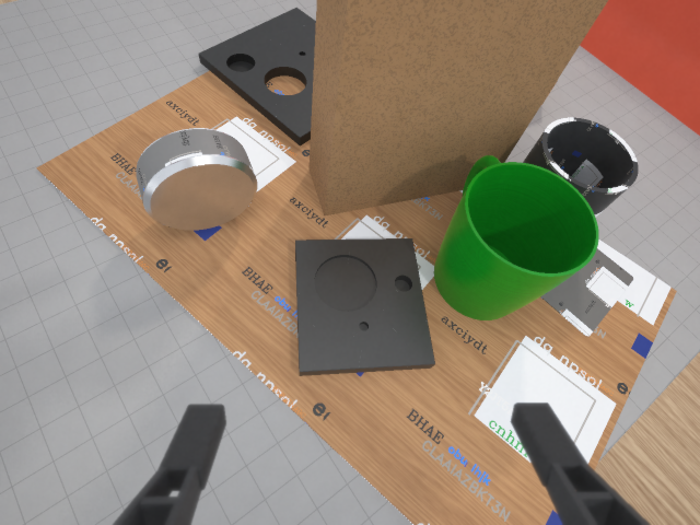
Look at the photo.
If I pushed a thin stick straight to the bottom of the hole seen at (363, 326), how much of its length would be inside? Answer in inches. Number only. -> 0.2
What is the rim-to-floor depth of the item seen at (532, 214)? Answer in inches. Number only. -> 3.7
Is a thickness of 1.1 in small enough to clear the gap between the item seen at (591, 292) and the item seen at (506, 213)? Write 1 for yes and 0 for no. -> 0
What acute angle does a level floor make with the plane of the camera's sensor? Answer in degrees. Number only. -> 29
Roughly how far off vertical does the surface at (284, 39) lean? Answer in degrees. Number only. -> 90
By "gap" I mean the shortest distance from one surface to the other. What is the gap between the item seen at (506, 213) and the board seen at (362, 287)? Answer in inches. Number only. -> 0.6
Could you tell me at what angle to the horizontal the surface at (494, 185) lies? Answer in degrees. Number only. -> 88
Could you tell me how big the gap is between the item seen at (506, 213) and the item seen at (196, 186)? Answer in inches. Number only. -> 6.1
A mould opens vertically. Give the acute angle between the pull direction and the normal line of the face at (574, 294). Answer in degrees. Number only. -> 0
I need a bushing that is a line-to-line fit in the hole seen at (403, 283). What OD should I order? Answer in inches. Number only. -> 0.6
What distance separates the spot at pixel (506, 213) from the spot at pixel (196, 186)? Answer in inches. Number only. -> 9.7
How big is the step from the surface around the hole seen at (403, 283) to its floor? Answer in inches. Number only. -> 0.3
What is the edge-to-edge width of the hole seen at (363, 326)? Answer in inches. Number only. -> 0.3
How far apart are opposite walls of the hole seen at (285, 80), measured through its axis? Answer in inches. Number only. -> 1.7
